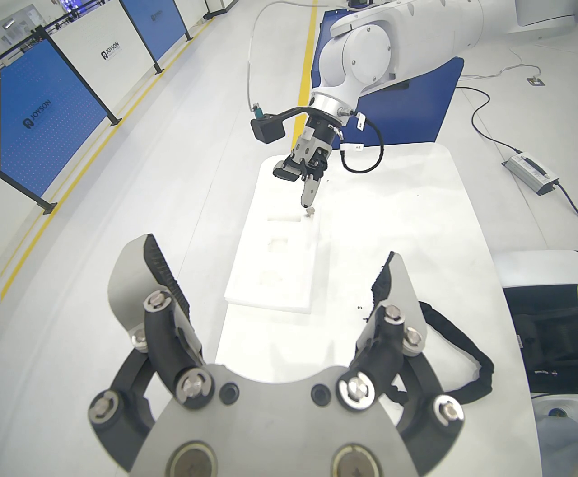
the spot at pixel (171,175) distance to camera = 1919mm
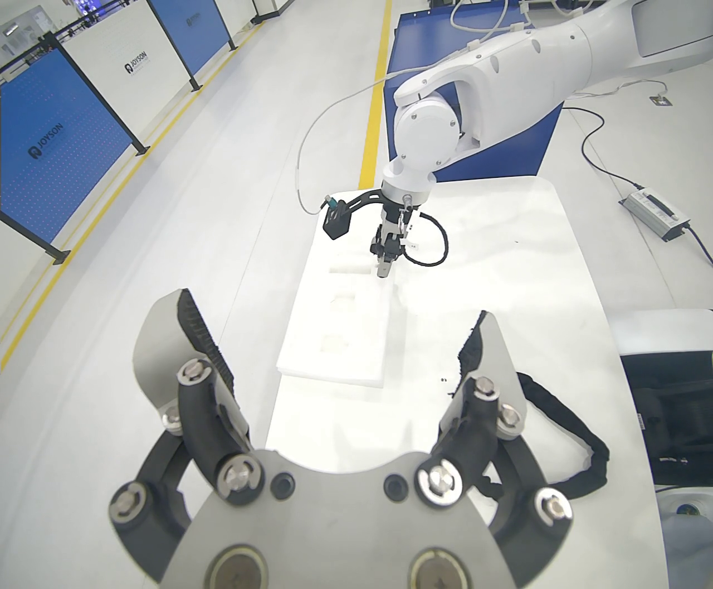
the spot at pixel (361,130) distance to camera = 2053mm
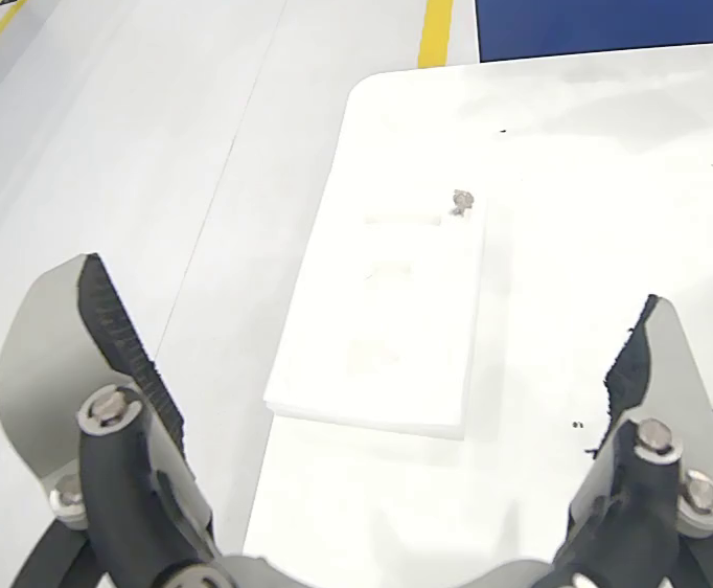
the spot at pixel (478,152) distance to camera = 648mm
